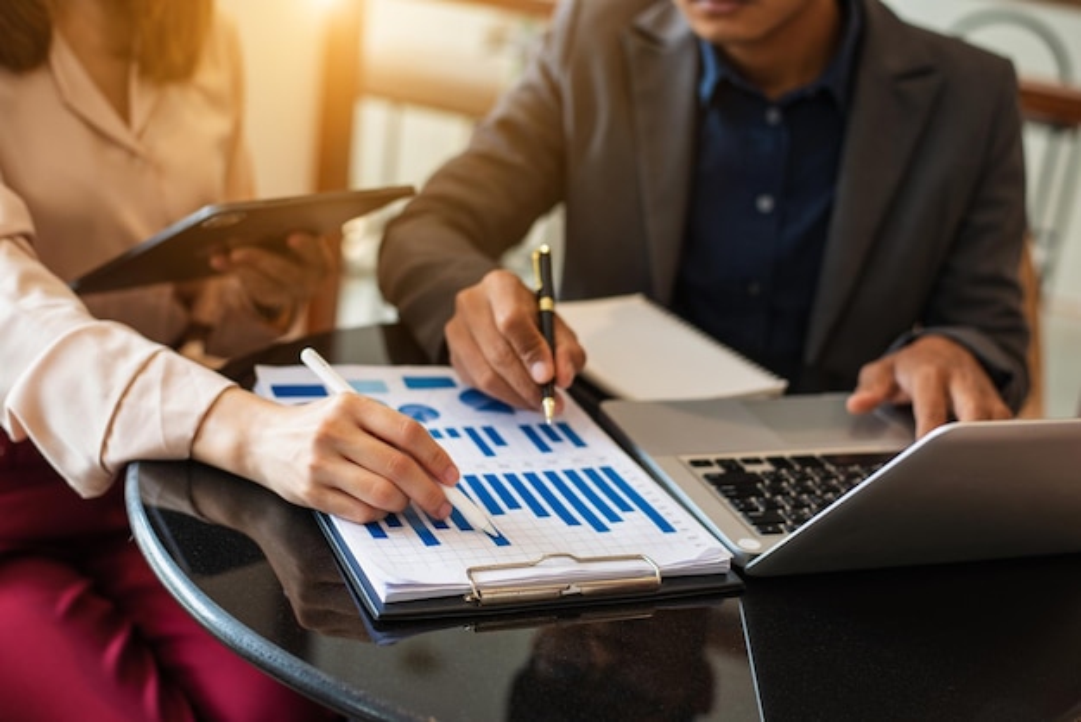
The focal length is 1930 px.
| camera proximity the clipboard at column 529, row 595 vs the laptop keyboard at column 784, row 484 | The clipboard. |
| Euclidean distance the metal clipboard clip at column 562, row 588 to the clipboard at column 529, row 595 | 20 mm. |
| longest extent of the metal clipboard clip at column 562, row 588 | 101 mm. |
